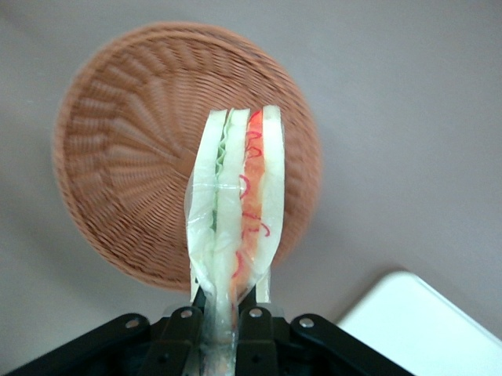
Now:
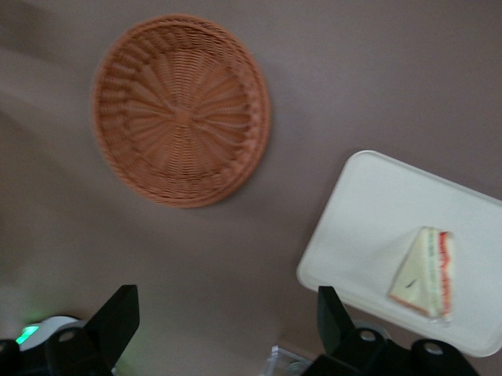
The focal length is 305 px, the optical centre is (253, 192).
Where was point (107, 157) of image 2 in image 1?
[63, 193]
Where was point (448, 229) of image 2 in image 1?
out of view
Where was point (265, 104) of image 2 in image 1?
[312, 195]
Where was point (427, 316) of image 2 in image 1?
out of view
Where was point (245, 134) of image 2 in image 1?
hidden
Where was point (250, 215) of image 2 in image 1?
hidden
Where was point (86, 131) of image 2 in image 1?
[44, 136]
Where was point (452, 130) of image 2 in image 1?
out of view
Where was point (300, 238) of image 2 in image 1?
hidden
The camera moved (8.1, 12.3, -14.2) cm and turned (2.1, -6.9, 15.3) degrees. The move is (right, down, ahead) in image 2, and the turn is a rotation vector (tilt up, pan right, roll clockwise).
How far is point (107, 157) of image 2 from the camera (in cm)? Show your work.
In image 1: (63, 193)
Lens distortion: small
With the camera's turn undone = (63, 193) rotated by (-2.1, 6.9, -15.3) degrees = (118, 246)
Parallax in y = 246 − 157 = 89 px
Pixels from centre = 246 − 192 = 54 px
Depth = (focal length × move down − pixels from centre × move ahead) ÷ parallax = (305 × 12.3 − 54 × (-14.2)) ÷ 89 = (3751.5 − (-766.8)) ÷ 89 = 4518.3 ÷ 89 = 50.8 cm
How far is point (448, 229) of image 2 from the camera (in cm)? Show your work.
In image 1: out of view, so can't triangulate
Depth ≈ 50.5 cm
